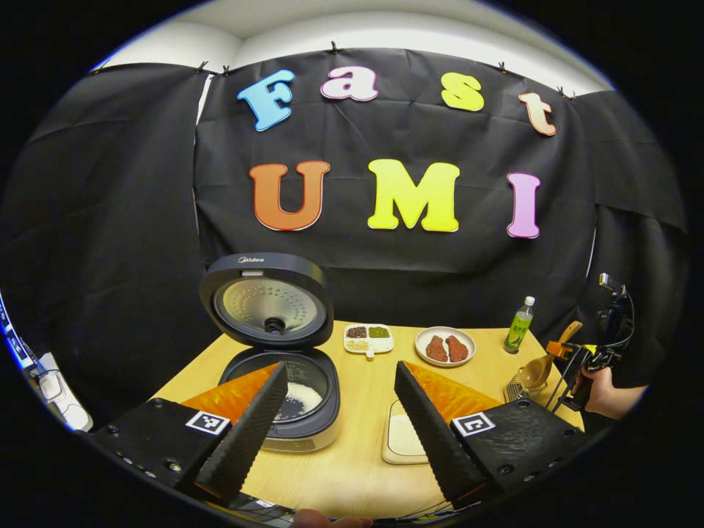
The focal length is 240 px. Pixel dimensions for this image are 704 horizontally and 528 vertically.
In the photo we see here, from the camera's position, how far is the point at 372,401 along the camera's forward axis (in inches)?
17.05

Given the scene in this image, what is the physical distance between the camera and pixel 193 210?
798mm

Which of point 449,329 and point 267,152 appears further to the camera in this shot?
point 267,152

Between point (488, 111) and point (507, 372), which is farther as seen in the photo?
point (488, 111)

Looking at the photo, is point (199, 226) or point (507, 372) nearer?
point (507, 372)

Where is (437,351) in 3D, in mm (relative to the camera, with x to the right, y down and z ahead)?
(244, 282, 592)

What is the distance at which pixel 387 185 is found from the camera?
77.5cm

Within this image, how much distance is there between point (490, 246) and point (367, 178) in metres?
0.54

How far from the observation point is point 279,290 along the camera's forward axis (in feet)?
1.10

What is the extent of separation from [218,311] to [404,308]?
68.9 centimetres

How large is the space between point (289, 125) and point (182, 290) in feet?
2.86

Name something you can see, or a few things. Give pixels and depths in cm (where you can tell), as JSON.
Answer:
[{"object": "pale wooden table", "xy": [352, 455]}, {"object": "dark round rice cooker", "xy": [293, 396], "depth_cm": 39.2}, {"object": "wire chopstick holder", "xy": [518, 386]}]

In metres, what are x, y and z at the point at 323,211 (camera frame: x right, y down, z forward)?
(-0.105, -0.216, 0.825)

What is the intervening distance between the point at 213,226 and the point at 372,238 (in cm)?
65.1

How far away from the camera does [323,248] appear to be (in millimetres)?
852

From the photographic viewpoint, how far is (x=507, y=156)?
660 mm

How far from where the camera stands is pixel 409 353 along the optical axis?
61.1 centimetres

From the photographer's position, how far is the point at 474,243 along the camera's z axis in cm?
78.5
